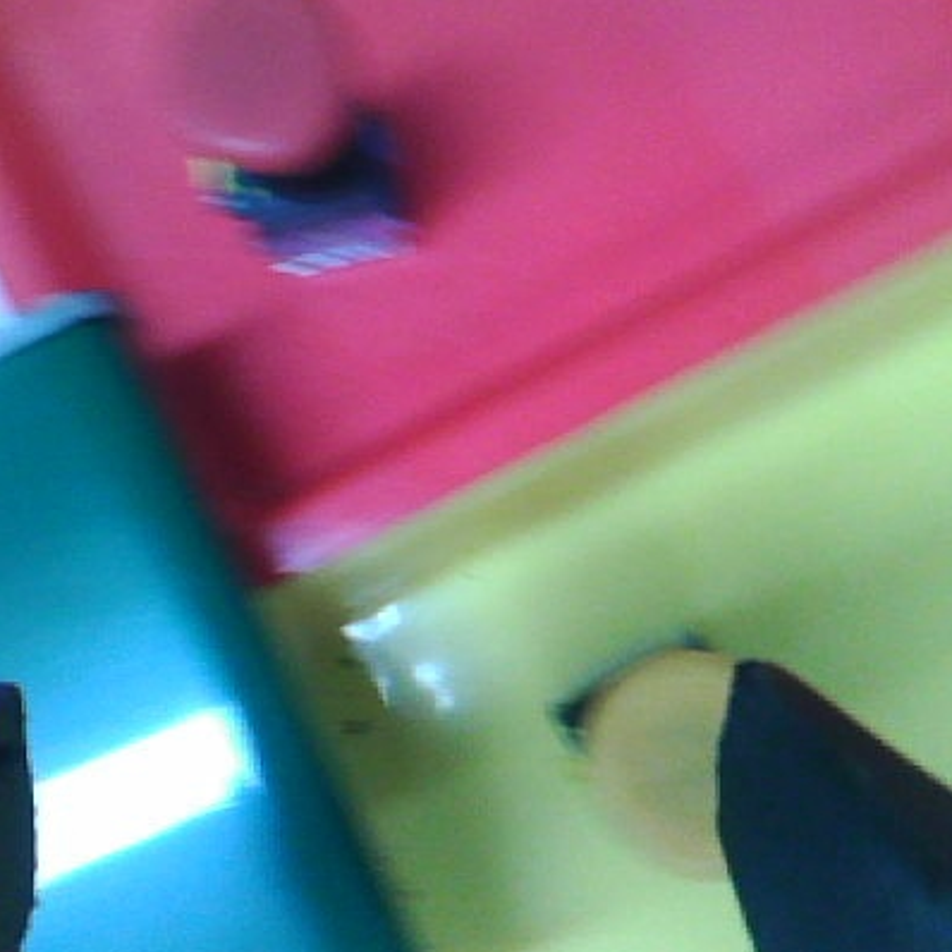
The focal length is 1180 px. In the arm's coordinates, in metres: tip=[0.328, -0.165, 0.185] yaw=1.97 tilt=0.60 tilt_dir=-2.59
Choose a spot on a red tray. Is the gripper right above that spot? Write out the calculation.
Red tray: at (678, 113)
Going straight down, the gripper lands at: (472, 737)
Offset right in the picture: about 0.056 m
Offset up in the picture: about 0.149 m
Picture right, in the arm's axes = (cos(yaw), sin(yaw)) = (cos(1.97), sin(1.97)) = (-0.389, 0.921)
Picture up, in the arm's axes = (-sin(yaw), cos(yaw)) = (-0.921, -0.389)
Move = offset right * picture right + offset up * picture up = 0.056 * (-0.389, 0.921) + 0.149 * (-0.921, -0.389) = (-0.159, -0.006) m
New position = tip + move = (0.328, -0.165) + (-0.159, -0.006) = (0.169, -0.171) m
Distance to move = sqrt((-0.159)^2 + (-0.006)^2) = 0.159 m
Lined up (within 0.02 m)? 0.159 >= 0.02, so no
